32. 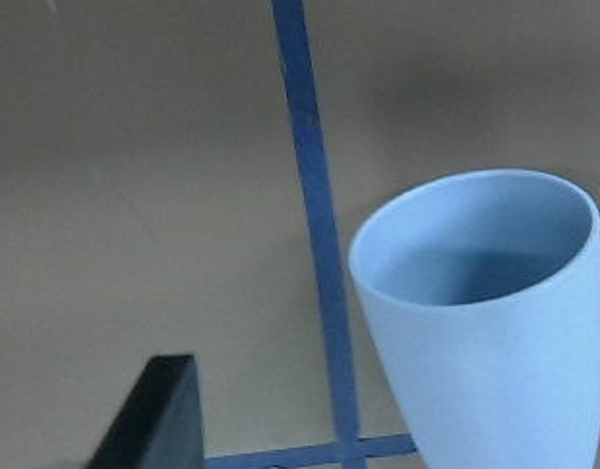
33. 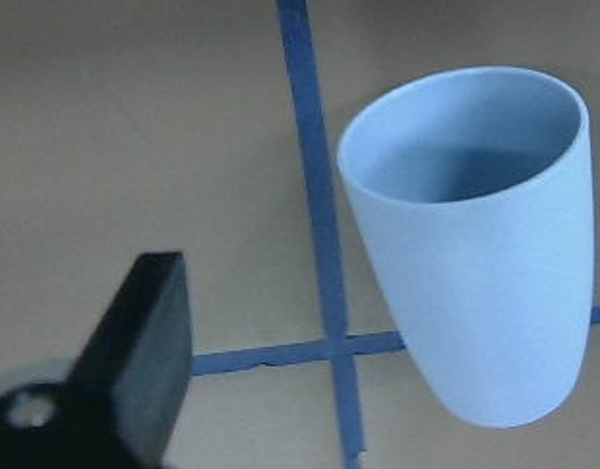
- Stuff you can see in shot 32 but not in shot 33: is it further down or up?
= up
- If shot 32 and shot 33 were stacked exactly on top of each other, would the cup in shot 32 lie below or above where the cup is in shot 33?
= below
